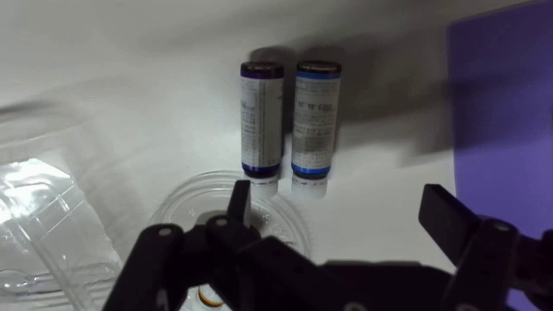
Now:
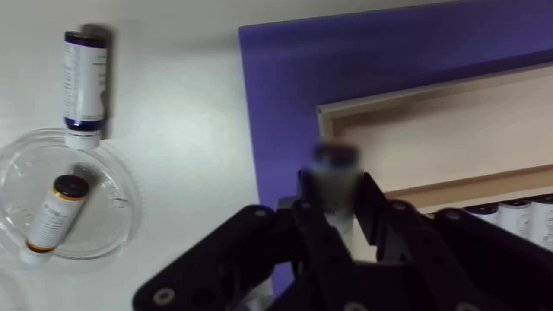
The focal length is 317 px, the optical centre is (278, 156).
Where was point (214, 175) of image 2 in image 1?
[403, 210]
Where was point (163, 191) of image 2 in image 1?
[340, 232]
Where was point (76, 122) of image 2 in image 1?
[258, 170]
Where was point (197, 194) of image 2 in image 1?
[380, 232]
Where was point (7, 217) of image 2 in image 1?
hidden
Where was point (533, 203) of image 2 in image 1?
out of view
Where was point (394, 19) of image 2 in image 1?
out of view
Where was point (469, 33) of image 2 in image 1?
out of view
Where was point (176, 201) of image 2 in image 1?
[355, 242]
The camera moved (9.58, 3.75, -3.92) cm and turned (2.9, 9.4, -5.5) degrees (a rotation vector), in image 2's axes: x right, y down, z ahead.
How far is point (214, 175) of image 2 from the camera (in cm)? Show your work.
Same point in image 1: (403, 210)
Lens distortion: small
Without the rotation = (403, 210) rotated by (-2.9, -9.4, 5.5) degrees = (341, 233)
Shift in x = 341 - 214 = 127 px
Pixels from centre = 341 - 278 = 63 px
Depth = (focal length * move right - pixels from centre * move ahead) / shift = (317 * 9.58 - 63 * (-3.92)) / 127 = (3036.86 - (-246.96)) / 127 = 3283.82 / 127 = 25.9 cm
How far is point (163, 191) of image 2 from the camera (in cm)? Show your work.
Same point in image 1: (340, 232)
Lens distortion: small
Without the rotation = (340, 232) rotated by (-2.9, -9.4, 5.5) degrees = (280, 251)
Shift in x = 280 - 163 = 117 px
Pixels from centre = 280 - 278 = 2 px
Depth = (focal length * move right - pixels from centre * move ahead) / shift = (317 * 9.58 - 2 * (-3.92)) / 117 = (3036.86 - (-7.84)) / 117 = 3044.7 / 117 = 26.0 cm
